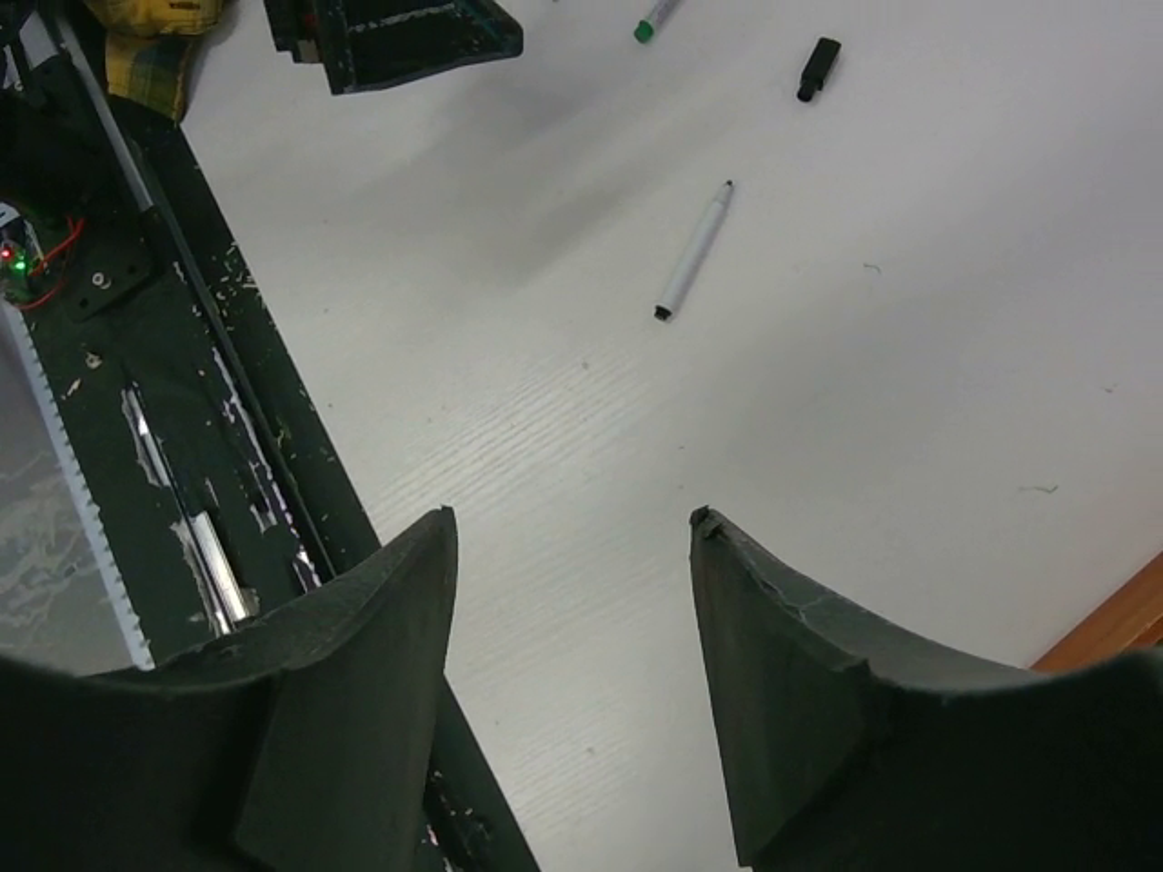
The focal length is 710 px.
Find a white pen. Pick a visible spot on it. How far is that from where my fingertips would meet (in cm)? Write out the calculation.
Where the fingertips would meet: at (572, 518), depth ~ 14.9 cm
White pen: at (700, 244), depth ~ 38.7 cm
Ahead = object depth - fingertip depth = 38.7 - 14.9 = 23.8 cm
Right of the fingertips ~ 6.7 cm
Down from the fingertips ~ -12.3 cm
Total distance = sqrt(ahead**2 + right**2 + down**2) = sqrt(23.8**2 + 6.7**2 + (-12.3)**2) = 27.6 cm
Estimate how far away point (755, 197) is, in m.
0.39
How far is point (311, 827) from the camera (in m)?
0.07
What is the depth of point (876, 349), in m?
0.36
